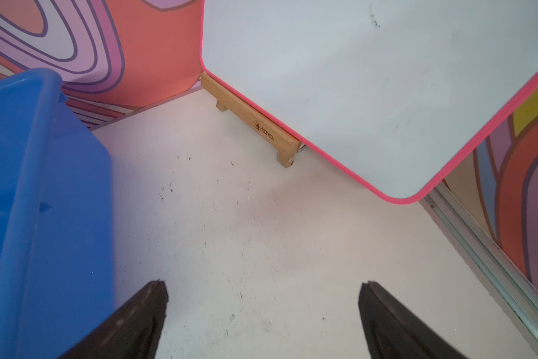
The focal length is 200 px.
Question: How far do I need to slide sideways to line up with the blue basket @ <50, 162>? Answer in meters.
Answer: left by 0.222

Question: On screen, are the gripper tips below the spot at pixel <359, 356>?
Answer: Nope

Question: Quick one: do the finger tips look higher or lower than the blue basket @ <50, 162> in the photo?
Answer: Lower

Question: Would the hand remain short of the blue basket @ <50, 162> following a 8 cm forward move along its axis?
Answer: Yep

